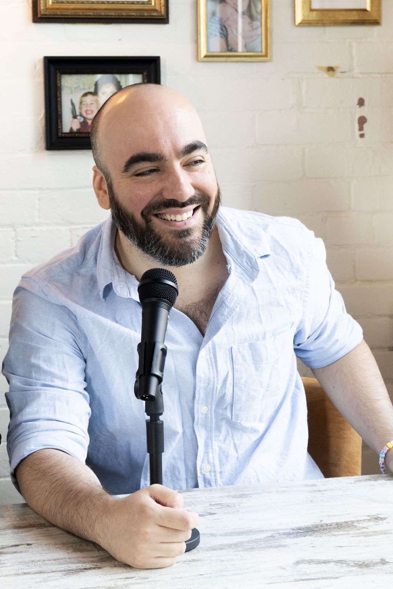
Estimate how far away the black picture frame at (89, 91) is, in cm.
287.0
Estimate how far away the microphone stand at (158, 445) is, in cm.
201.7
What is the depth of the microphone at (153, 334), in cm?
199.2
